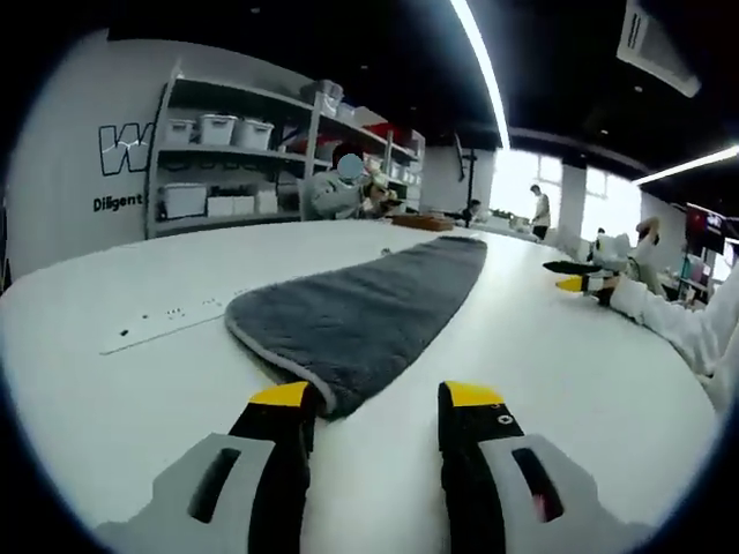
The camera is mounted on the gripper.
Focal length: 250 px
Which one's further back, the surface at 506,435 or the surface at 509,185? -> the surface at 509,185
Which one's further back, the surface at 247,299 or the surface at 524,184? -> the surface at 524,184
Which one's further back, the surface at 383,170 or the surface at 426,155? -> the surface at 426,155
Give me the range from the camera to the surface at 493,238. -> around 123 cm
Next, the distance between the surface at 506,435 and the surface at 247,299. -> around 22 cm
